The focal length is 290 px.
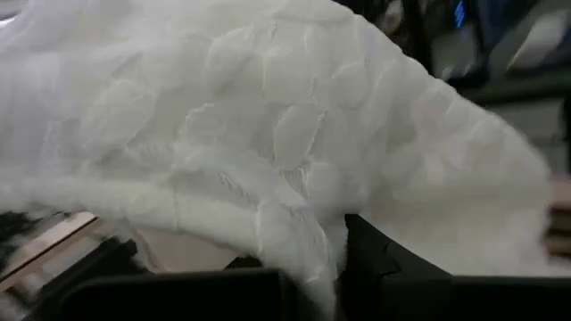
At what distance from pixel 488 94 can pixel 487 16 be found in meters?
0.23

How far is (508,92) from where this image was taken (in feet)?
2.48

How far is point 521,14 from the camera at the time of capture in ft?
2.42

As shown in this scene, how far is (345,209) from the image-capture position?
97 mm

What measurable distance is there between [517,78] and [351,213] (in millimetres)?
938

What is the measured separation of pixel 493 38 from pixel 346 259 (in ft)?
2.64

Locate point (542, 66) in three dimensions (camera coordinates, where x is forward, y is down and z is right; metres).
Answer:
(0.751, -0.255, 0.667)

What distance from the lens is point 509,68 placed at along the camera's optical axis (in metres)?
0.82

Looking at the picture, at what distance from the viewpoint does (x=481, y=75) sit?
0.81m

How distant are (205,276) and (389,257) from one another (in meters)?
0.04

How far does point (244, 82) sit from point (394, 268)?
0.07 m

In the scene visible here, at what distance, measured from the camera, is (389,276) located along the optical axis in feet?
0.18

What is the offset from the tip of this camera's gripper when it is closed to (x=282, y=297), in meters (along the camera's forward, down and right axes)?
(-0.072, -0.002, -0.011)

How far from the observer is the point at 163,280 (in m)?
0.04

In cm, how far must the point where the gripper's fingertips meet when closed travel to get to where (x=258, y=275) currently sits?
7.6

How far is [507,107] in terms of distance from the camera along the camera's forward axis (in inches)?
30.39

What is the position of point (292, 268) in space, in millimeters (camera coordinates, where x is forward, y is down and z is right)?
(62, 23, 1)

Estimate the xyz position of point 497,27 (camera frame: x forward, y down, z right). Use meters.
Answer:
(0.670, -0.320, 0.491)

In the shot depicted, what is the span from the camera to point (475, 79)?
2.705 feet
